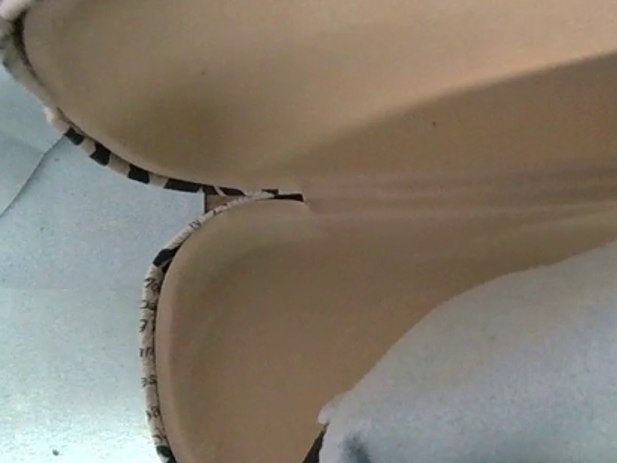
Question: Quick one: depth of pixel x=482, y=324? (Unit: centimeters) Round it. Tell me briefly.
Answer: Pixel x=482, y=324 appears at a camera distance of 8cm.

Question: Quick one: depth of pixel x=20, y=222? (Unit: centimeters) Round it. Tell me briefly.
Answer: Pixel x=20, y=222 appears at a camera distance of 12cm.

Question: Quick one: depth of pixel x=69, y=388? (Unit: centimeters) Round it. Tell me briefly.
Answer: Pixel x=69, y=388 appears at a camera distance of 13cm.

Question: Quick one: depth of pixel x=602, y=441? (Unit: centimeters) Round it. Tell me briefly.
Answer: Pixel x=602, y=441 appears at a camera distance of 6cm.

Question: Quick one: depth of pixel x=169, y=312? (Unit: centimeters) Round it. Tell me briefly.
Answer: Pixel x=169, y=312 appears at a camera distance of 11cm.

